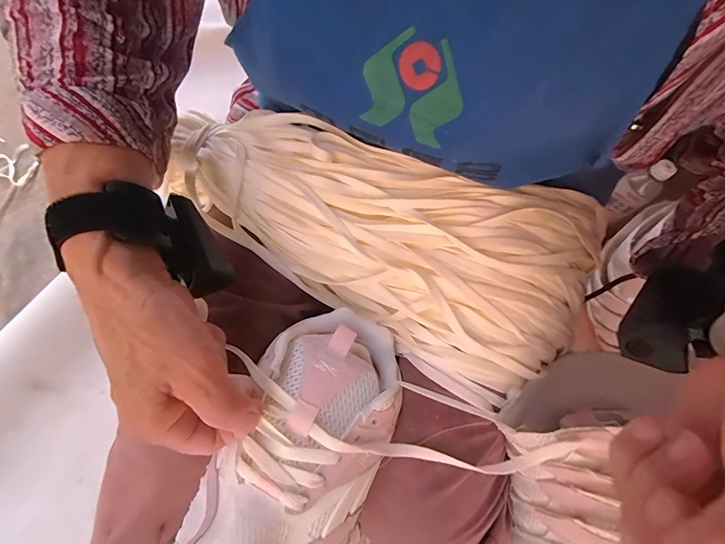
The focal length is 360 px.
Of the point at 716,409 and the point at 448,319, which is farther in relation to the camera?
the point at 448,319

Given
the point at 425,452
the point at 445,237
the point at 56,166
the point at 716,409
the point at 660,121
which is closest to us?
the point at 716,409

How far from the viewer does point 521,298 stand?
0.279 metres

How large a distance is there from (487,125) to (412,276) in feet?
0.377

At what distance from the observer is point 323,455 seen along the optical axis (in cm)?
22.3

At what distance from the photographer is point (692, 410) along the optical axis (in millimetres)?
140

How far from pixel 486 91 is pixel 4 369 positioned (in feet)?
2.448

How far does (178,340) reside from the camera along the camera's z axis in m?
0.173

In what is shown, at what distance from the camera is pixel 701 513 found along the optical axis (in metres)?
0.108

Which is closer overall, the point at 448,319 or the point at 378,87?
the point at 378,87

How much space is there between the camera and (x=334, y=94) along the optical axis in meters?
0.240

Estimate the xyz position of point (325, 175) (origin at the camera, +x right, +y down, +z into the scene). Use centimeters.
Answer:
(-2.9, -7.5, 27.8)

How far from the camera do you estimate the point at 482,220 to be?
275 mm

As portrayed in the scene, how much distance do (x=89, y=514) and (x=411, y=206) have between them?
0.654 metres

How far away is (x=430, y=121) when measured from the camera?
8.97 inches

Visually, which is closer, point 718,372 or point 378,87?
point 718,372

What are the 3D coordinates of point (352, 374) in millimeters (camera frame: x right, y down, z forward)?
(-7, 72, 251)

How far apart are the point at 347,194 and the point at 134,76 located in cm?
15.1

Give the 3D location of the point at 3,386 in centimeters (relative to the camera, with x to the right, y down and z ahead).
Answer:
(-54.8, 17.4, 53.7)

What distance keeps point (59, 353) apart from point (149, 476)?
44.0 cm

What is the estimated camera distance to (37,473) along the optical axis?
530 mm

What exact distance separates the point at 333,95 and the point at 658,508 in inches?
10.19

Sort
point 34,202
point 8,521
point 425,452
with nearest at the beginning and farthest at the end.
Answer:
point 425,452 < point 8,521 < point 34,202
